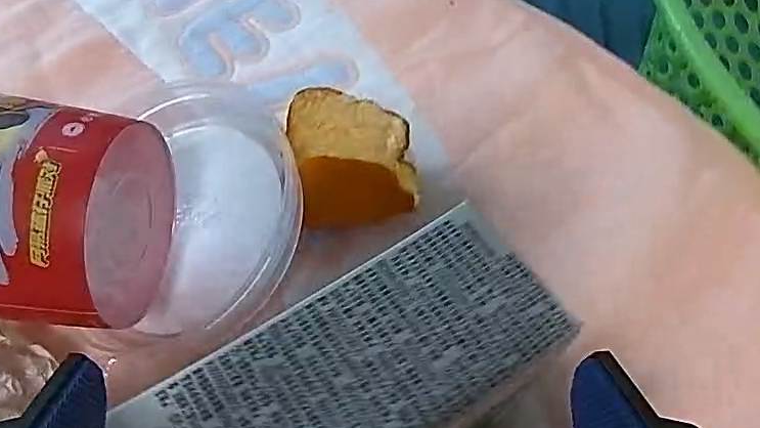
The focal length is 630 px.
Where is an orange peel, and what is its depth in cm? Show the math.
Location: (347, 158)
Edges: (296, 164), (410, 144)
Span in the image = √((410 − 296)² + (164 − 144)²) = 116 px
Real span ≈ 3.9 cm
Distance = focal length × real span / span in the image = 630 × 3.9 / 116 = 21.2 cm
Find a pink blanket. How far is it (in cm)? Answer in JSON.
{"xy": [695, 229], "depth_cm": 20.0}
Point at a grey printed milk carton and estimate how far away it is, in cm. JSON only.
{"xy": [337, 393], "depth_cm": 12.0}
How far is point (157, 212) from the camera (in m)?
0.172
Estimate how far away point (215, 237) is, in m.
0.212
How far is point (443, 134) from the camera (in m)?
0.230
